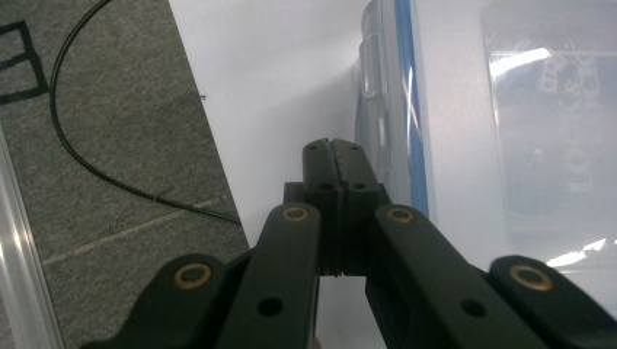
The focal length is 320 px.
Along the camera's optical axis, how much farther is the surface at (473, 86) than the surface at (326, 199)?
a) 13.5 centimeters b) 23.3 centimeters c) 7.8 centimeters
c
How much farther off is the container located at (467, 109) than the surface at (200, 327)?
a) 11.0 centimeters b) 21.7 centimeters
a
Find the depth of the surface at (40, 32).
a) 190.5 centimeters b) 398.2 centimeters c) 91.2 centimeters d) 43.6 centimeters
c
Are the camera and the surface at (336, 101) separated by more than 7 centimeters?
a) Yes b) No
a
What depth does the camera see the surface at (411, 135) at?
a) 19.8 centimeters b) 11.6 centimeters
b
